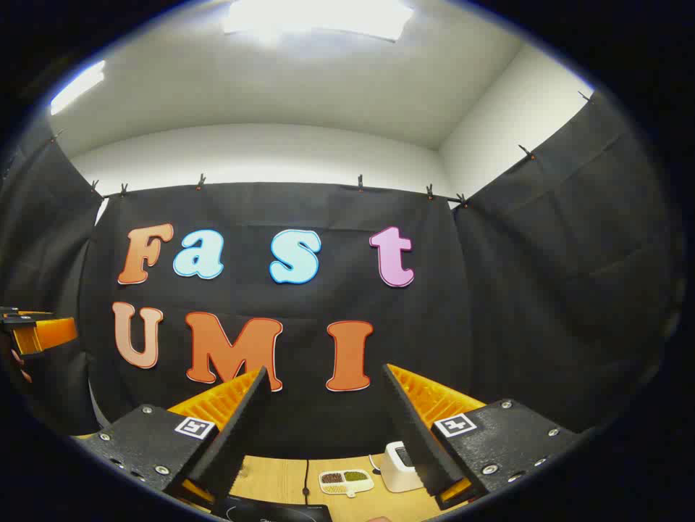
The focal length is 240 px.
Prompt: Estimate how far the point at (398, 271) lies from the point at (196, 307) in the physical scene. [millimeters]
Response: 707 mm

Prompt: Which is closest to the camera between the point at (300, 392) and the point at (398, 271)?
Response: the point at (300, 392)

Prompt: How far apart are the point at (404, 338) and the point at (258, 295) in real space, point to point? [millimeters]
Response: 502 mm

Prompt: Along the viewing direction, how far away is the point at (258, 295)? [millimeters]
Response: 683 mm

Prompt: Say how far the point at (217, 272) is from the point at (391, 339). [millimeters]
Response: 633 mm

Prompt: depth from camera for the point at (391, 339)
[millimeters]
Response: 710 mm

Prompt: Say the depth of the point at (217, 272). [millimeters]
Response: 688 mm

